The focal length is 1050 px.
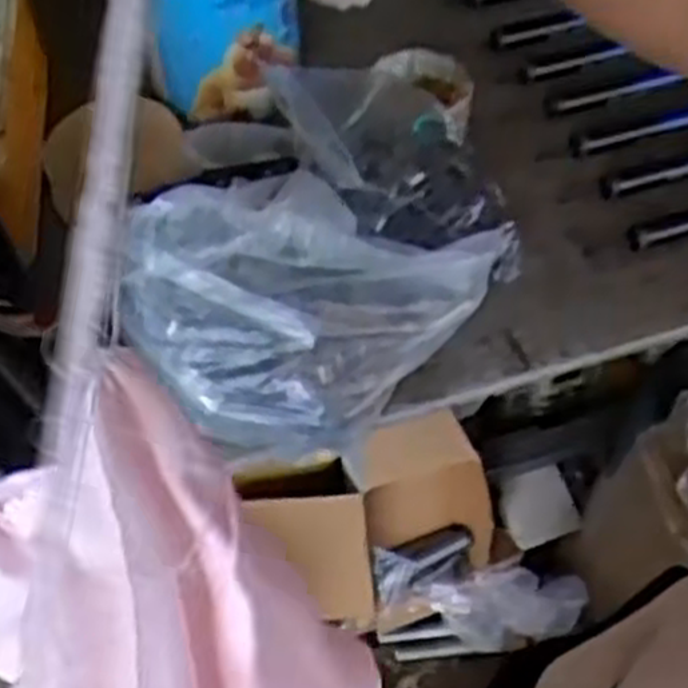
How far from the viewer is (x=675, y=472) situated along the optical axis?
1.063 metres

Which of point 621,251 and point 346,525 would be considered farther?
point 346,525

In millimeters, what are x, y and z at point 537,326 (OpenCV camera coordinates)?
(133, -12, 717)

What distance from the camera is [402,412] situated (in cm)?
67.8

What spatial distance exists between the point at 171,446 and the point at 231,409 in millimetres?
452

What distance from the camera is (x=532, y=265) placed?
73.1 cm

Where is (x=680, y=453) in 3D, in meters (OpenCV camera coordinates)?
(0.349, 0.113, 1.067)

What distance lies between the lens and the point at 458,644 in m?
1.296

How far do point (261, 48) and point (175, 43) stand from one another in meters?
0.061

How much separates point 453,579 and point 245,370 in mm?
693

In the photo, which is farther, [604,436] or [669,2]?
[604,436]

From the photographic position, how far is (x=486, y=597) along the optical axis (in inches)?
49.64

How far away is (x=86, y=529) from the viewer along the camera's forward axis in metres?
0.202

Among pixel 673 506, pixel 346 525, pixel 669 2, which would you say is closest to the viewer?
pixel 669 2

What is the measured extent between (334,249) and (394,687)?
0.818 meters

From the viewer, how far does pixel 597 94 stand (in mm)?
803

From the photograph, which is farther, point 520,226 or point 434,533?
point 434,533

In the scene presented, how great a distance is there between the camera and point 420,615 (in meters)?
1.261

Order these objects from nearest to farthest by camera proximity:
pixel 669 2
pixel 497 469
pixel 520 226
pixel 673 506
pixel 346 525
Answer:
pixel 669 2 < pixel 520 226 < pixel 673 506 < pixel 346 525 < pixel 497 469

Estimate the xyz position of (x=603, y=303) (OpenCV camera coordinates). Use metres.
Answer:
(0.182, -0.028, 0.732)

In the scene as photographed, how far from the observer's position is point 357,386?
0.639 m

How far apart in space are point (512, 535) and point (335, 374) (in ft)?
2.383

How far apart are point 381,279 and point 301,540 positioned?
601 millimetres
